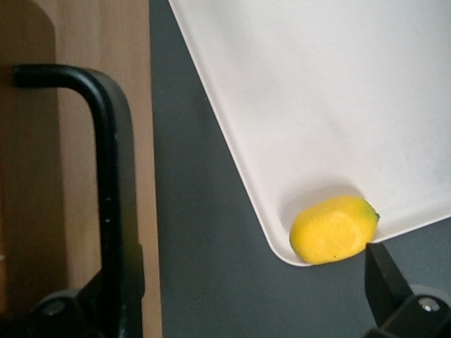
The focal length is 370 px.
The gripper's maximum opening is 8.8cm. Is the yellow lemon too wide to go between the fingers?
A. Yes
B. No
B
To sit in the horizontal centre of the image, should the yellow lemon move right or left?
A. left
B. right
A
Taking the tray @ column 333, row 14 as the starting point, is the yellow lemon up or down in the frame?
A. up
B. down
B
